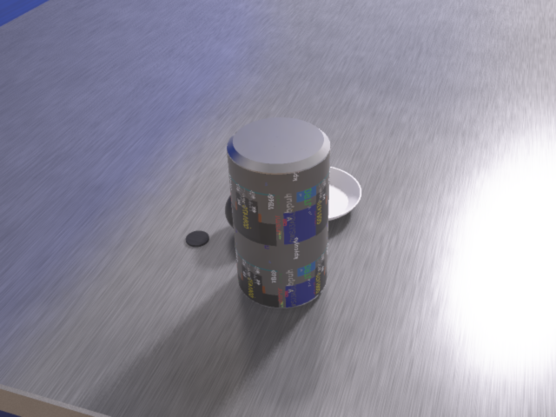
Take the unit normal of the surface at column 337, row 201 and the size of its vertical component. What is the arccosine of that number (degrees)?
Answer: 0
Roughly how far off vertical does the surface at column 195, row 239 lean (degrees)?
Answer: 90
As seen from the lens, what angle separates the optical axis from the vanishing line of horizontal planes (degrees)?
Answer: 37
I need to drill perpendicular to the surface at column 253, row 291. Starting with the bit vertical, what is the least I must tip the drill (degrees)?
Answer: 90
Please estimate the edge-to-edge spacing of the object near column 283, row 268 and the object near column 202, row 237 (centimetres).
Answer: 4.3
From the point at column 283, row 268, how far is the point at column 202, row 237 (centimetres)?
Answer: 11.4
